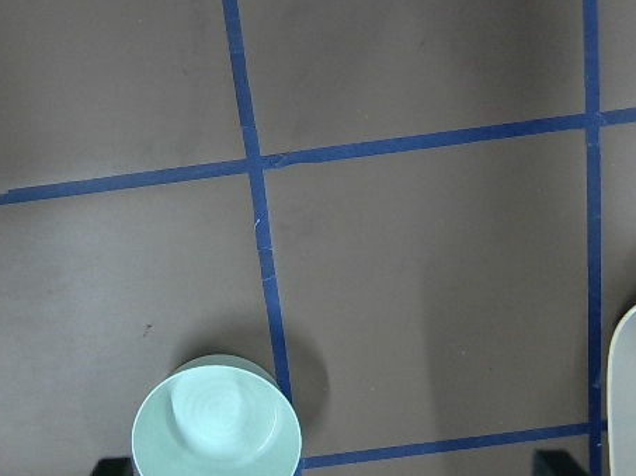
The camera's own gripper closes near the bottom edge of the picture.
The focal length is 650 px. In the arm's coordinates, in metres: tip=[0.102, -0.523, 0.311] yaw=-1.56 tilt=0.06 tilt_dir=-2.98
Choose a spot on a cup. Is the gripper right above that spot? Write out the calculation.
Cup: pixel (216, 440)
Going straight down, the gripper lands at: (294, 239)
Error right in the picture ≈ -0.062 m
Error up in the picture ≈ -0.158 m
Picture right, in the arm's axes = (cos(yaw), sin(yaw)) = (cos(-1.56), sin(-1.56)) = (0.011, -1.000)
Picture up, in the arm's axes = (-sin(yaw), cos(yaw)) = (1.000, 0.011)
Move = error right × picture right + error up × picture up = -0.062 × (0.011, -1.000) + (-0.158) × (1.000, 0.011) = (-0.159, 0.060) m
New position = tip + move = (0.102, -0.523) + (-0.159, 0.060) = (-0.057, -0.463) m
Length of the move = √((-0.159)² + 0.060²) = 0.170 m
Lined up (within 0.02 m)? 0.170 ≥ 0.02, so no
